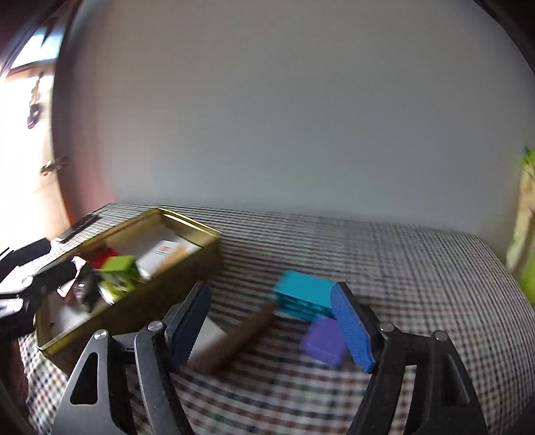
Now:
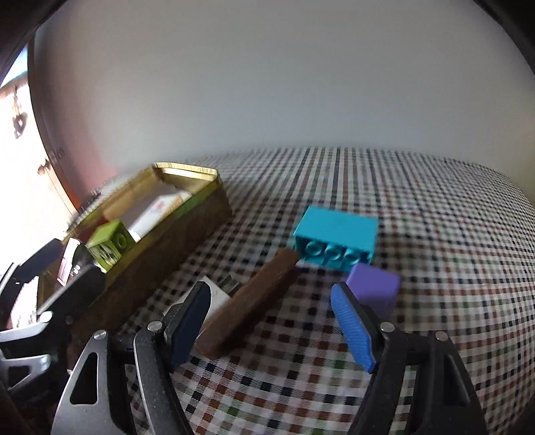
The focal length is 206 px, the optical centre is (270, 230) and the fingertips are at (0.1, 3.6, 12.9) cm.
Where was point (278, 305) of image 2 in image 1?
[259, 342]
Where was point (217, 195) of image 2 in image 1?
[215, 250]
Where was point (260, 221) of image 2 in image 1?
[248, 276]
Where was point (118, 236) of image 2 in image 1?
[132, 269]
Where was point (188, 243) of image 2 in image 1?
[188, 286]
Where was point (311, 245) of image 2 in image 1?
[288, 300]
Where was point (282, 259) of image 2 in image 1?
[265, 309]
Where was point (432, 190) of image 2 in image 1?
[398, 258]
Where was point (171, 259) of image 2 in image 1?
[172, 297]
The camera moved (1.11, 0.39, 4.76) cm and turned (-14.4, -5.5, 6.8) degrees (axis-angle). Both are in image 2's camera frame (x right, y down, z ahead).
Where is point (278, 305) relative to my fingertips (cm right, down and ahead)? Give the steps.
Match in image 1: (259, 342)
Lens distortion: too large to triangulate
Depth ≈ 13.7 cm
Right of the camera ≈ 0.6 cm
Down from the camera ≈ 5.3 cm
Offset = (right, down, depth) - fingertips = (0.6, 5.3, 13.7) - (0.1, 3.6, 12.9) = (0.5, 1.7, 0.8) cm
Between the fingers? maybe
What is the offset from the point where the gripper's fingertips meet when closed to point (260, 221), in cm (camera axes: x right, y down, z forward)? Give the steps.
Match in image 1: (248, 276)
Lens distortion: small
Without the rotation = (248, 276) rotated by (14.4, 5.5, -6.8) degrees = (271, 225)
Parallax in x = 271 - 260 = 11 px
Pixels from centre = 271 - 270 = 1 px
Depth = (focal length · move right - pixels from centre · move ahead) / parallax = (206 · 1.11 - 1 · 4.76) / 11 = (228.66 - 4.76) / 11 = 223.9 / 11 = 20.4 cm
Right of the camera = (x - centre x) · depth / focal length = (260 - 270) · 20.4 / 206 = -1.0 cm
Down from the camera = (y - centre y) · depth / focal length = (221 - 230) · 20.4 / 206 = -0.9 cm
Offset = (right, down, depth) - fingertips = (-1.0, -0.9, 20.4) - (0.1, 3.6, 12.9) = (-1.1, -4.5, 7.5) cm
Between the fingers? no
